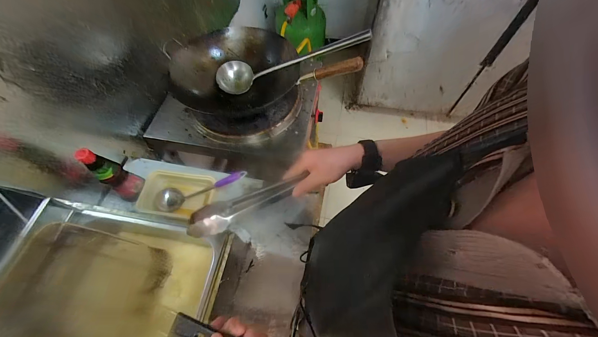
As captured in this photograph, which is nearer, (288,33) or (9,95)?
(9,95)

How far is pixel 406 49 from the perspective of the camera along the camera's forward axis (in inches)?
57.13

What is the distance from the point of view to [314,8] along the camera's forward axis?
5.180 feet

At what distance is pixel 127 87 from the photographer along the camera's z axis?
798 mm

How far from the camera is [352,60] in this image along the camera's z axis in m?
0.648

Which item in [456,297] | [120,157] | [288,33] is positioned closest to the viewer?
[456,297]

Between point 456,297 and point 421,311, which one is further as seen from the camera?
point 421,311

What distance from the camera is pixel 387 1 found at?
1.150 m

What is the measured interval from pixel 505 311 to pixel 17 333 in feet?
2.197

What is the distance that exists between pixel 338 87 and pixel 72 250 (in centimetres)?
160.2

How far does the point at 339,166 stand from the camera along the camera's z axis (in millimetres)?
456

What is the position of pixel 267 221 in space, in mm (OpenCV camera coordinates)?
(-87, 143, 687)

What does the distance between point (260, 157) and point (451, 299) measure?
713 millimetres

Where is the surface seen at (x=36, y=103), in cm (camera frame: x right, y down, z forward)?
(-56.5, -14.0, 54.3)

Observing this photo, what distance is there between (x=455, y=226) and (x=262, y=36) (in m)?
0.902

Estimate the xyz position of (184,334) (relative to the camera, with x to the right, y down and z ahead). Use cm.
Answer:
(-14.8, 21.5, 32.8)

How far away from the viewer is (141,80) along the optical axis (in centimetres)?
79.6

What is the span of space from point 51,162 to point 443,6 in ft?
5.242

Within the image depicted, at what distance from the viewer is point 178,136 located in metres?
0.833

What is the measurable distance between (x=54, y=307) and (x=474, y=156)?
693 mm

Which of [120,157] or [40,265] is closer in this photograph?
[40,265]

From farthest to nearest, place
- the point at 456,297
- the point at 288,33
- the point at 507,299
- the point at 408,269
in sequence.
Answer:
the point at 288,33 → the point at 408,269 → the point at 456,297 → the point at 507,299

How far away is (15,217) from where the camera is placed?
0.444 m
